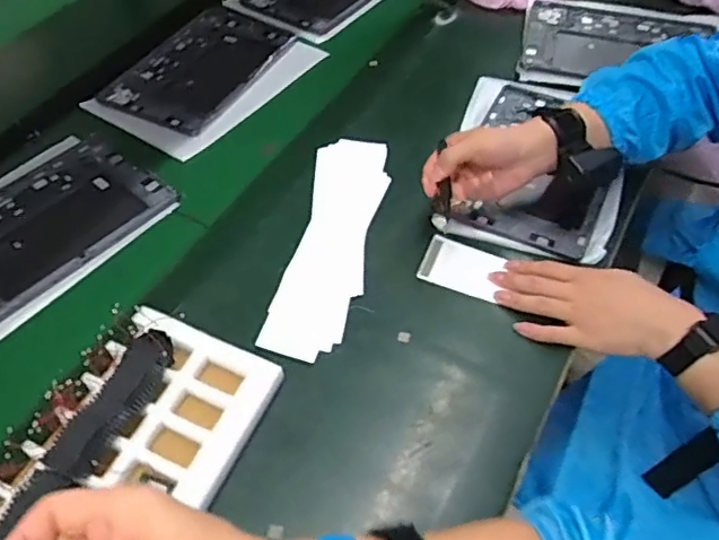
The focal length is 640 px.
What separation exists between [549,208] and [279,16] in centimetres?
52.4

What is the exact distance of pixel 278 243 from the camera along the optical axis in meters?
0.66

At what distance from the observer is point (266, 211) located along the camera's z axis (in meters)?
0.69

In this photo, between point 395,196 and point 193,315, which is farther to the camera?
point 395,196

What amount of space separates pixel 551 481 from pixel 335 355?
1.014 ft

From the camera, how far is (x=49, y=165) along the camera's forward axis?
2.488ft

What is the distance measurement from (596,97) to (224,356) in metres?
0.46

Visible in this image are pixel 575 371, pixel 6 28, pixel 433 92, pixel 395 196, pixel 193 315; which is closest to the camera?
pixel 193 315

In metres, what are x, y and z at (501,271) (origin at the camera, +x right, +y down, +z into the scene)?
(0.142, 0.002, 0.642)

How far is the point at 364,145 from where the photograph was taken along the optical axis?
75.3 centimetres

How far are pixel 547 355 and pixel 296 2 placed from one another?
68.1 centimetres

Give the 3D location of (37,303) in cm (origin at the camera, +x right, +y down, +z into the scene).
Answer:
(-31.9, 3.3, 62.7)

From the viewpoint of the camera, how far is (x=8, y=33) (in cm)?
108.9

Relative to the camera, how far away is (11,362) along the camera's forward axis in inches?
23.08

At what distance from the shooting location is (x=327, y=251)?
66.0cm

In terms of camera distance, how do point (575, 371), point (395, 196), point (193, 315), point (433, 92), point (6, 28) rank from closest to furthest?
1. point (193, 315)
2. point (395, 196)
3. point (575, 371)
4. point (433, 92)
5. point (6, 28)

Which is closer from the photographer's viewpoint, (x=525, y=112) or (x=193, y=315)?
(x=193, y=315)

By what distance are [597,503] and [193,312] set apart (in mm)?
474

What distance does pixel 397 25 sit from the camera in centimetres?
91.0

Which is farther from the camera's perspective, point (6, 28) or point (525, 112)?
point (6, 28)

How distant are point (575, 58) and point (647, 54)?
0.19 m

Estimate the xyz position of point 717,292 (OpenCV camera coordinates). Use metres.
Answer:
(0.341, 0.021, 0.613)

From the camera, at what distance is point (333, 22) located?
0.93 meters
